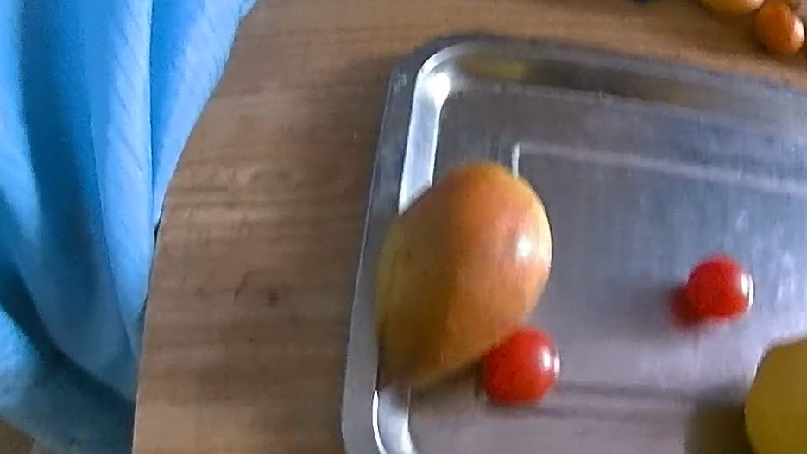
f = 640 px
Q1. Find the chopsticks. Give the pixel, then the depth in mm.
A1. I don't see the chopsticks anywhere in the frame.

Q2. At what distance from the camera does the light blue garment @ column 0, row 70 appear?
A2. 159 mm

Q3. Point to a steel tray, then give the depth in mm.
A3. column 689, row 139, 271 mm

